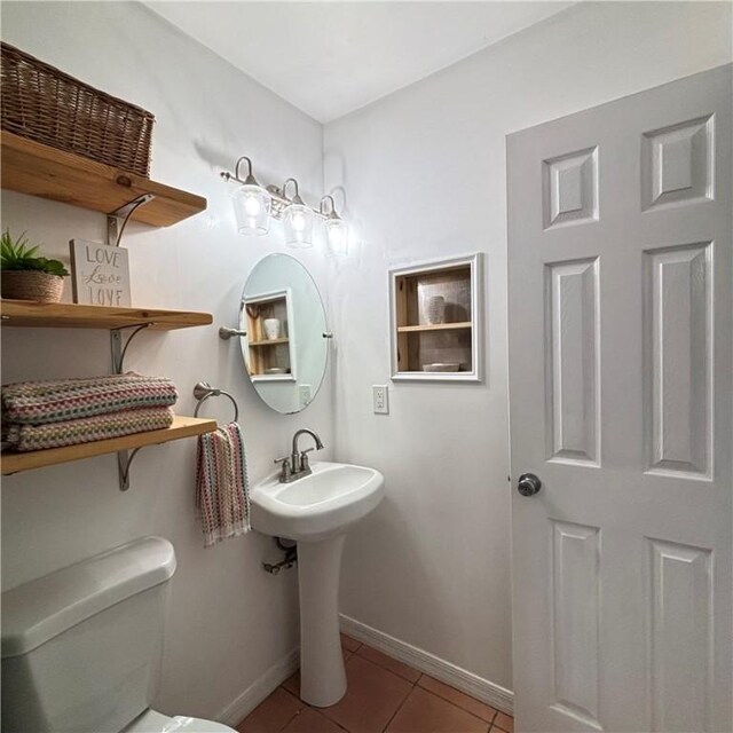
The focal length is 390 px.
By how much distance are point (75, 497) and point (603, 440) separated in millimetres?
1465

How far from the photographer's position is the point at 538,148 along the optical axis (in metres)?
1.19

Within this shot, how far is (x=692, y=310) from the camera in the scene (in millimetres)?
1021

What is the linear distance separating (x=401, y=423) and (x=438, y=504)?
0.36m

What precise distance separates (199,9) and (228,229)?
0.65 meters

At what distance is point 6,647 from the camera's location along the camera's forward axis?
2.62 ft

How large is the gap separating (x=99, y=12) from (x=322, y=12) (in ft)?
2.10

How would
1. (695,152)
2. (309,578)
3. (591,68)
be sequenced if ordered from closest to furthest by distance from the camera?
(695,152) < (591,68) < (309,578)

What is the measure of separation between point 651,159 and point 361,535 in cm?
174

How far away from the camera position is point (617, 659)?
1.14 m

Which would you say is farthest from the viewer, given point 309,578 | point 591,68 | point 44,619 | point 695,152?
point 309,578

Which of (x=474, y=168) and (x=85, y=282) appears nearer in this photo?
(x=85, y=282)

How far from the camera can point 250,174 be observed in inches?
53.8

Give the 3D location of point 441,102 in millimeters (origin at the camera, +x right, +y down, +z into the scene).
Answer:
(290, -1022, 1523)

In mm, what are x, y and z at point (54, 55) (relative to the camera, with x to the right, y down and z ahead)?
(-808, -805, 1019)

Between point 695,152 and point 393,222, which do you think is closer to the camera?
point 695,152

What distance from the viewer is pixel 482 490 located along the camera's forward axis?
1491mm

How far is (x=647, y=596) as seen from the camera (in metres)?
1.10

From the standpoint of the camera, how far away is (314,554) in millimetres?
1479

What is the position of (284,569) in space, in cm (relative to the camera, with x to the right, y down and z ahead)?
(-34, 85, 165)

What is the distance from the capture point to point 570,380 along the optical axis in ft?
3.86

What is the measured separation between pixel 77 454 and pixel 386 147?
1560 millimetres

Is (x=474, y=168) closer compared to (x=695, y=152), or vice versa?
(x=695, y=152)
